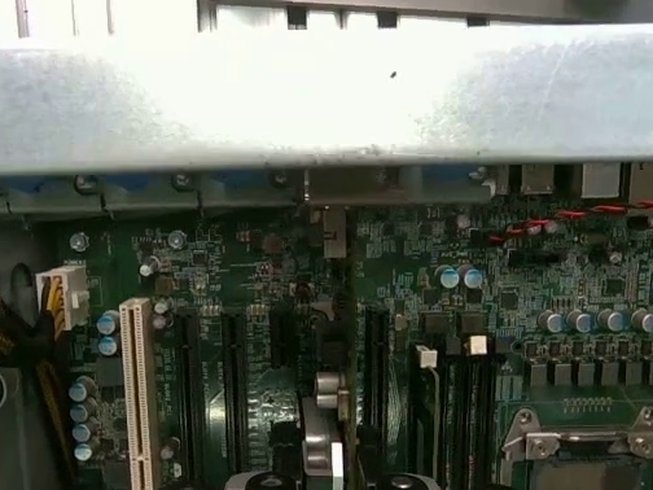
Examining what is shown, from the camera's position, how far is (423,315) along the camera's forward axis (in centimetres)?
22.2

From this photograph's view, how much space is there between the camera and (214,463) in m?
0.220

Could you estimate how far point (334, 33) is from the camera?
65 mm

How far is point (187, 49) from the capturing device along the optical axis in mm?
64

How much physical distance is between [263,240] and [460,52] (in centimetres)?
15.7

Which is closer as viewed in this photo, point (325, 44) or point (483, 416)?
point (325, 44)

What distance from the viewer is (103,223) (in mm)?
210

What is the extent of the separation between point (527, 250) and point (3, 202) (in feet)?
0.639

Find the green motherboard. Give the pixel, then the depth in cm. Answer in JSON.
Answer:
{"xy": [255, 348], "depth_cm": 21.9}

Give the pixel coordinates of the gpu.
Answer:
[325, 469]

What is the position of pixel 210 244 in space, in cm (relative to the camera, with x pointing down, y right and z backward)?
(0.0, -4.9, -21.4)

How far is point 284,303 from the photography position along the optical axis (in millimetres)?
218

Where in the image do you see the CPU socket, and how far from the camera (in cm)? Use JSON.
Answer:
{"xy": [584, 443], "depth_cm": 23.0}

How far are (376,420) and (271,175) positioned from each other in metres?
0.150

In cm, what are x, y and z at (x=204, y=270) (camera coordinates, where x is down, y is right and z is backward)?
(1.1, -5.2, -21.5)

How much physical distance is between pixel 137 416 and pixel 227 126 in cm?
17.7

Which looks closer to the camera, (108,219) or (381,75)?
(381,75)

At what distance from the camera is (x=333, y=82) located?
0.066 meters

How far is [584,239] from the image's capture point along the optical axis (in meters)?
0.225
